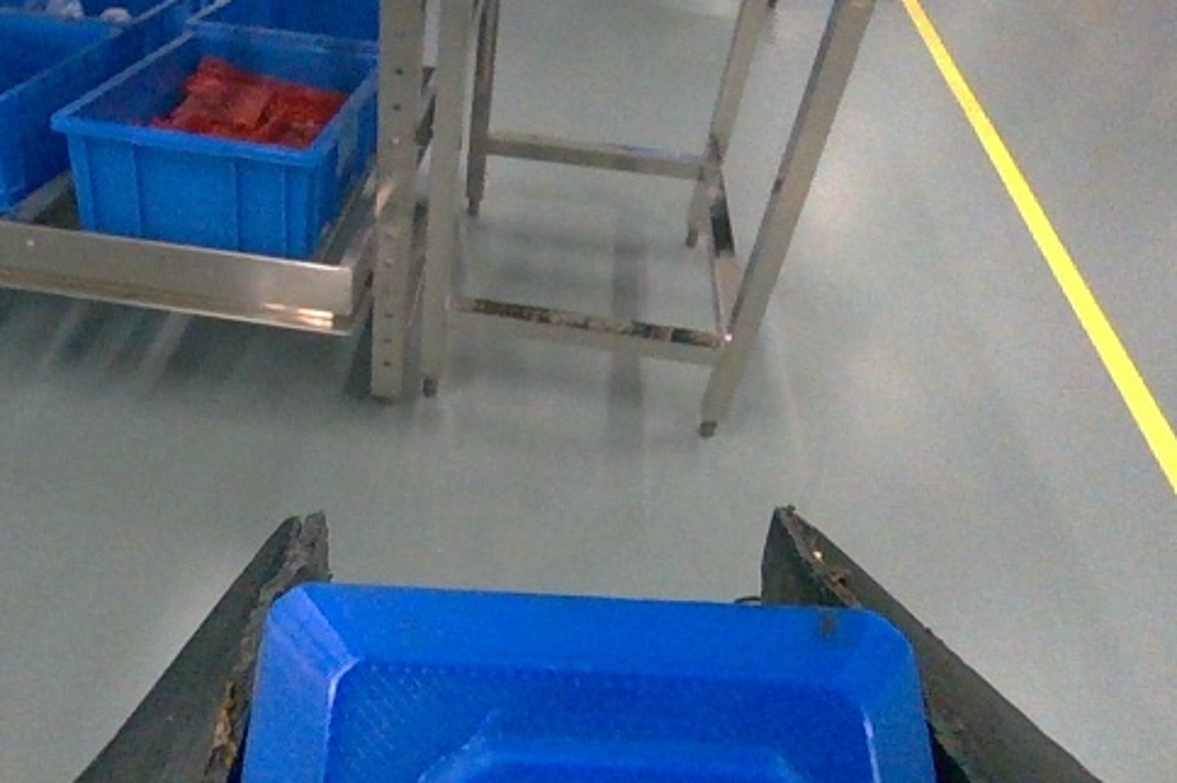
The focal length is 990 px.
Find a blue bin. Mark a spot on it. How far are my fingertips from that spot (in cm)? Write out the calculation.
Where the fingertips would meet: pixel (541, 564), depth ≈ 10.0 cm
Blue bin: pixel (594, 769), depth ≈ 6.2 cm
Ahead = object depth − fingertip depth = 6.2 − 10.0 = -3.8 cm
Right of the fingertips ≈ 0.0 cm
Down from the fingertips ≈ 0.4 cm
Straight-line distance = √(ahead² + right² + down²) = √((-3.8)² + 0.0² + 0.4²) = 3.8 cm
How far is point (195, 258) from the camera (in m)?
1.302
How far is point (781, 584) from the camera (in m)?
0.081
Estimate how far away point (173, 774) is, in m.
0.061
